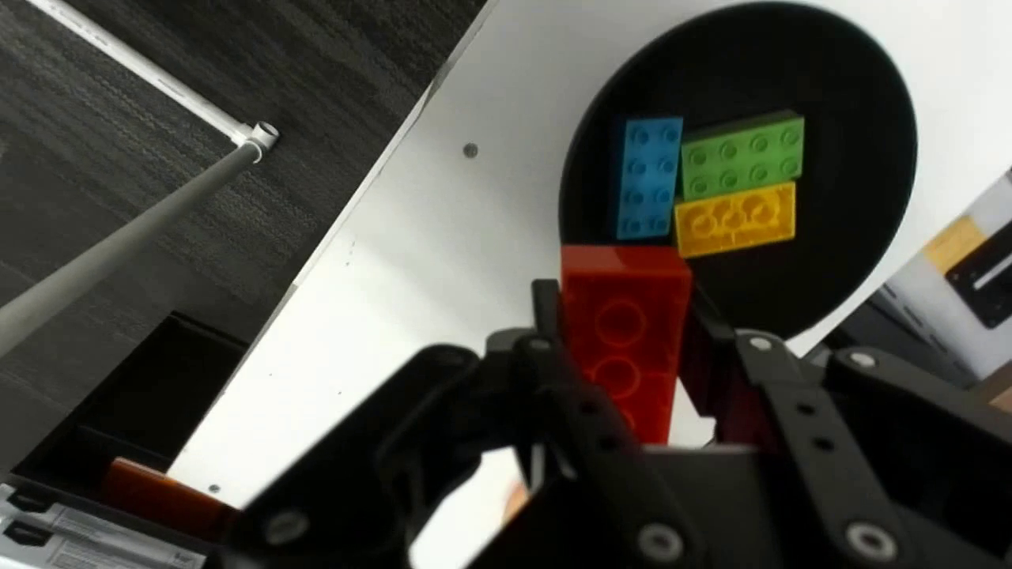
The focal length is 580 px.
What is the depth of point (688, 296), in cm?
14.8
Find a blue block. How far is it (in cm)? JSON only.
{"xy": [651, 137], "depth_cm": 26.7}
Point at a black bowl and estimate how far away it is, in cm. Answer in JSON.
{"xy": [753, 60], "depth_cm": 29.5}
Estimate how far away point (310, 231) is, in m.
1.198
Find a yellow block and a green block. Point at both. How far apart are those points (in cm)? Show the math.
Yellow block: at (739, 220), depth: about 30.5 cm
Green block: at (739, 155), depth: about 29.6 cm
Offset across the image: about 3.2 cm
Depth offset = 30.5 - 29.6 = 0.9 cm
Total distance = sqrt(offset across the image^2 + depth offset^2) = sqrt(3.2^2 + 0.9^2) = 3.3 cm
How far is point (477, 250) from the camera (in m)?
0.348
